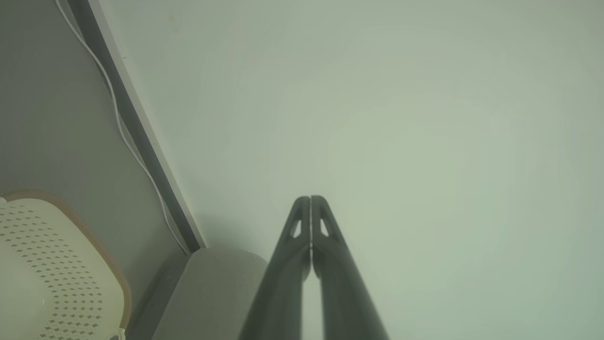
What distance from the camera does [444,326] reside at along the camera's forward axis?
3.342 feet

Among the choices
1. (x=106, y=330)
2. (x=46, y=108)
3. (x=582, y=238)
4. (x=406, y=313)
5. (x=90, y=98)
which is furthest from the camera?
(x=406, y=313)

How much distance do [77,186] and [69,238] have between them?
0.671 feet

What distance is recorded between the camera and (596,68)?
1.575ft

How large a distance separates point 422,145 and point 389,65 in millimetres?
218

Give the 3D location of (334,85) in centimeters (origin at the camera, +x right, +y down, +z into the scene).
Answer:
(7.8, -19.1, 58.1)

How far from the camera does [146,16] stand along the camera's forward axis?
0.552 meters

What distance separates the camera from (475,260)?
2.623 ft

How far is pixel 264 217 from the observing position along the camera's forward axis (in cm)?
80.8

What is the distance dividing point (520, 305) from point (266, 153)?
1.144 m

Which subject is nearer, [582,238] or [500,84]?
[500,84]

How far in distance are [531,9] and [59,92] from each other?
941 millimetres

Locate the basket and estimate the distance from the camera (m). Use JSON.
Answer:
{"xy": [48, 278], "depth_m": 0.417}

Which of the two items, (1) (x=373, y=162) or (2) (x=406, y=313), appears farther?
(2) (x=406, y=313)

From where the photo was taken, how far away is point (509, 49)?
1.620ft

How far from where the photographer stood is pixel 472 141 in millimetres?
600

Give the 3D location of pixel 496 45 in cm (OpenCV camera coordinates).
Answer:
(40.0, -25.8, 49.4)

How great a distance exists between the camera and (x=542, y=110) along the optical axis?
1.772 ft
